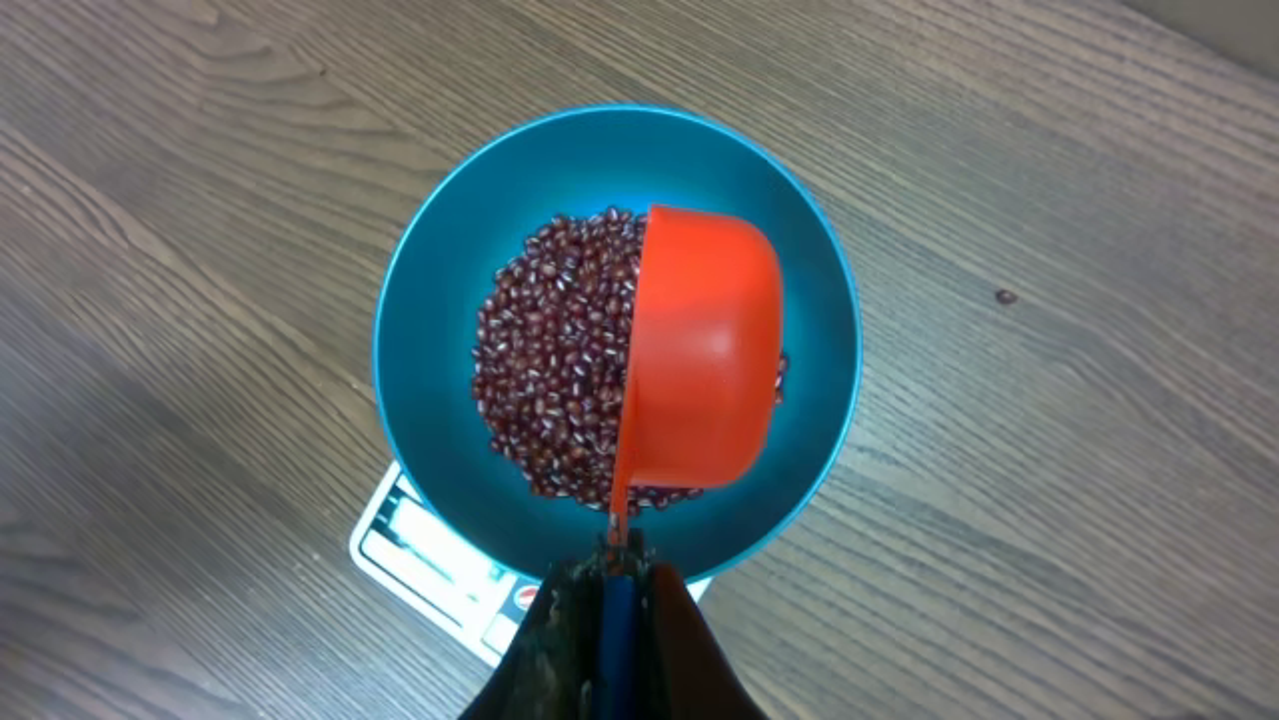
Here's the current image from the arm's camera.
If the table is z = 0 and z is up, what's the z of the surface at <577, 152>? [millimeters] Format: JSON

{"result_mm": 83}

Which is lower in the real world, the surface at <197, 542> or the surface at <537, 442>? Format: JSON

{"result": "surface at <197, 542>"}

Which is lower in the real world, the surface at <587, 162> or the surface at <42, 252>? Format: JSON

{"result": "surface at <42, 252>"}

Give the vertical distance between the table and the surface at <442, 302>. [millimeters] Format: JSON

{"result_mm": 70}

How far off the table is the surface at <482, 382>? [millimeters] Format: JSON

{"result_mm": 51}

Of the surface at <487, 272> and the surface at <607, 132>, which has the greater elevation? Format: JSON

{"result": "surface at <607, 132>"}

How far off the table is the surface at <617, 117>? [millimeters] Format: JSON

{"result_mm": 101}

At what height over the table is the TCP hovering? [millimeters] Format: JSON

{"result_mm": 219}

